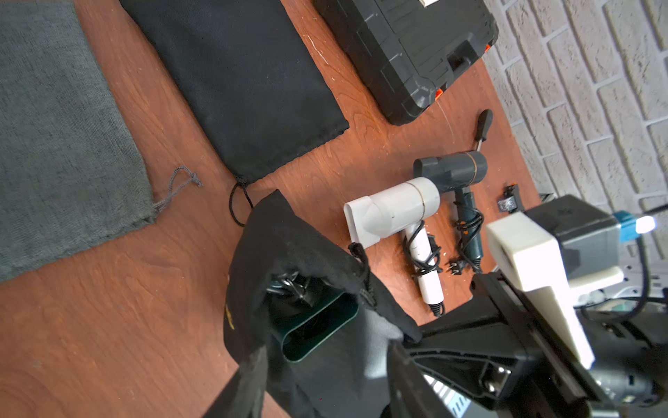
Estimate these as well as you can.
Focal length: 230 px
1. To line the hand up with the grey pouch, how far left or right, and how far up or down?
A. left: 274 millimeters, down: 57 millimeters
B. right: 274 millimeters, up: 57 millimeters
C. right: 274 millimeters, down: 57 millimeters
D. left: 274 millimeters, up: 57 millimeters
D. left: 274 millimeters, up: 57 millimeters
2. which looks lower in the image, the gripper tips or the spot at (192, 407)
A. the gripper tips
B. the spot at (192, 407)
B. the spot at (192, 407)
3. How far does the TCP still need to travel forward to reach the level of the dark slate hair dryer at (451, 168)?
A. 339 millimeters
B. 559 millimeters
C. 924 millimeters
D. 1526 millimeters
A. 339 millimeters
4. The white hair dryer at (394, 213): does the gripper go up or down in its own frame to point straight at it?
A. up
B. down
B. down
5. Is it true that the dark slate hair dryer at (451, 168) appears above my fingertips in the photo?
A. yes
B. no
A. yes
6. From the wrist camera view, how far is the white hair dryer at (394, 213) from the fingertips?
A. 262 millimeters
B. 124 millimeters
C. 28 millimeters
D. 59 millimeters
A. 262 millimeters
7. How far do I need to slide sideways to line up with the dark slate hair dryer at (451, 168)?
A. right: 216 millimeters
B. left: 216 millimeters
A. right: 216 millimeters
